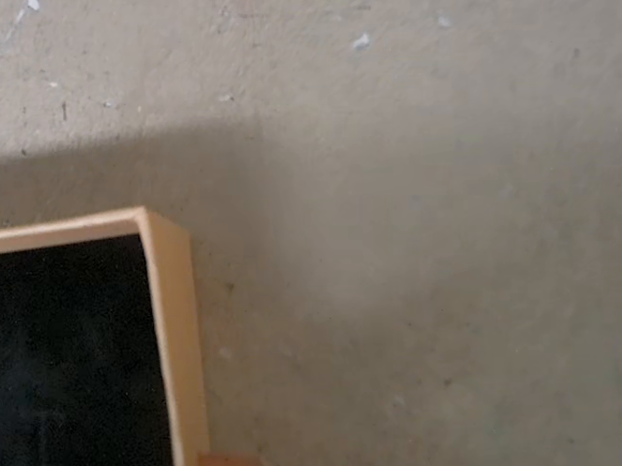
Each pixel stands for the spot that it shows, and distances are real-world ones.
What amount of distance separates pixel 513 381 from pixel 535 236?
24 mm

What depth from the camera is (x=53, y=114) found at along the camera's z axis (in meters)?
0.137

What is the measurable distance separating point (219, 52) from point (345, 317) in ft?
0.192

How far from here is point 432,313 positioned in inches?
4.95

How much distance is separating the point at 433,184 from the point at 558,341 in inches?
1.30

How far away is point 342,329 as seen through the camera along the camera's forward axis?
0.416 feet

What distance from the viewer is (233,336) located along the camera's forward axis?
12.8cm

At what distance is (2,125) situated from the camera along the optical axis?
13.7cm

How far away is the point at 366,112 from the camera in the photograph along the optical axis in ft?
0.429

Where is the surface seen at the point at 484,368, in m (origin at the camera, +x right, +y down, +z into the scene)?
(0.029, 0.022, 0.124)

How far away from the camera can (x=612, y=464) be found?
0.398 ft

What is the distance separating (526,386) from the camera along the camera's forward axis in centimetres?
12.3

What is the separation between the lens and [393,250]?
127mm

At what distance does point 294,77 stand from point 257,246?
0.111 ft

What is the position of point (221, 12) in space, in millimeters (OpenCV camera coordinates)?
(-20, -46, 136)

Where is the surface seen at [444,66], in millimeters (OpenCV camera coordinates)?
(25, -31, 131)

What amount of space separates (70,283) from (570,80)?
0.099 metres
